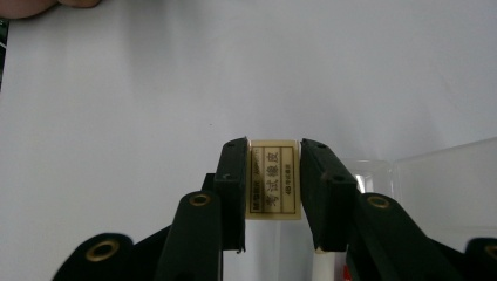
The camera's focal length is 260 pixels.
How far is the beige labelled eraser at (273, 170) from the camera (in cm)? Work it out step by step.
Actual size ≈ 2.6 cm
Opposite edges: (273, 141), (273, 219)
Apparent size = 219 - 141 = 78 px
Distance = focal length × actual size / apparent size = 260 × 2.6 / 78 = 8.7 cm
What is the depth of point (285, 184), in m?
0.09
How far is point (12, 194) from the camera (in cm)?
17.7
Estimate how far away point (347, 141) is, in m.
0.19
